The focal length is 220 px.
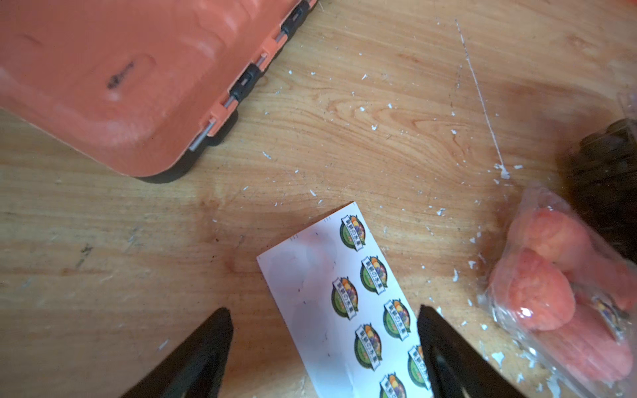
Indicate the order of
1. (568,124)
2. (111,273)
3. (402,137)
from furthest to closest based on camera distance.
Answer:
1. (568,124)
2. (402,137)
3. (111,273)

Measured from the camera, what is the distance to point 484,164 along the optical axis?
199 millimetres

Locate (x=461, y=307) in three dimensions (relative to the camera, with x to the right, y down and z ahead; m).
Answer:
(0.097, 0.075, 0.155)

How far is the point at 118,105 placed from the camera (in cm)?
8.4

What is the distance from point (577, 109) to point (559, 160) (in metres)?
0.088

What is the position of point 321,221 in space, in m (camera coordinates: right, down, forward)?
(-0.001, 0.018, 0.148)

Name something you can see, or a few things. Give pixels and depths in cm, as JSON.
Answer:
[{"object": "case", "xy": [103, 69], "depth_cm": 8.6}]

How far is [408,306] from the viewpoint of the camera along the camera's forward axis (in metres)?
0.147

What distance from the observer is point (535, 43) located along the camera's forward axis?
0.277 metres

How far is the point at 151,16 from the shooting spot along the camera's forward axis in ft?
0.320

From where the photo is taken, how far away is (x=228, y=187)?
0.140 metres

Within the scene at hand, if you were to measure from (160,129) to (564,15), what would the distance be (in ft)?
1.707

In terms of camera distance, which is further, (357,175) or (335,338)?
(357,175)

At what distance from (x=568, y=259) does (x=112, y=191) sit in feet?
0.925

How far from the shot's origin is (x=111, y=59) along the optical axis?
0.288ft

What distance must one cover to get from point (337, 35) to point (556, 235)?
0.218 meters

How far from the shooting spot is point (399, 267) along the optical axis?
0.502 feet
